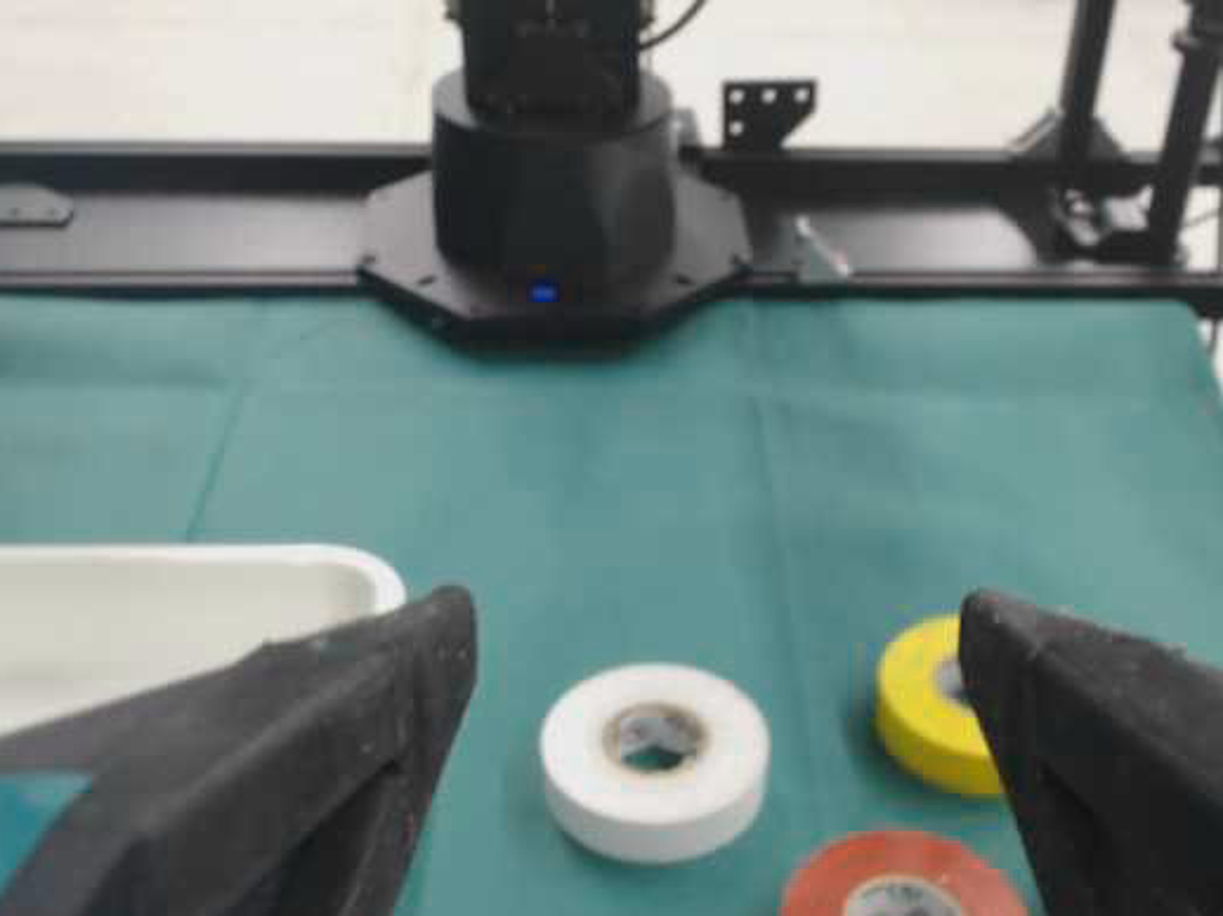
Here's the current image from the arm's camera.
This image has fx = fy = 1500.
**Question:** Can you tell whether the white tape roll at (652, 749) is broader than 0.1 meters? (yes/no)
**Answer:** no

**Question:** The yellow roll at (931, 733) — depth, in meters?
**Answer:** 0.516 meters

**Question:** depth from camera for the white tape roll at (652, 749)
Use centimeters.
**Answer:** 52.9 centimeters

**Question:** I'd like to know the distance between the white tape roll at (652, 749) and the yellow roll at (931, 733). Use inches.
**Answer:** 3.8 inches

